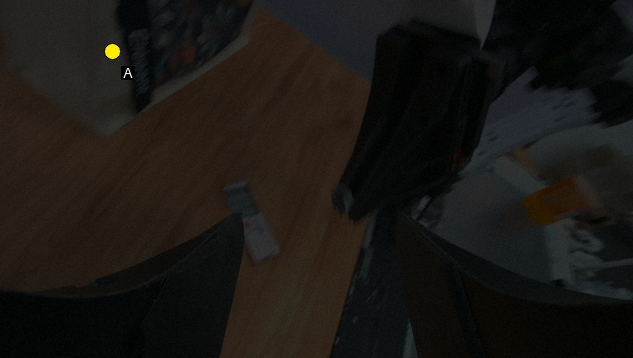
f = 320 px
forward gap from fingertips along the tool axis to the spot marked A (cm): 26
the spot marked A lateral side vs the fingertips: left
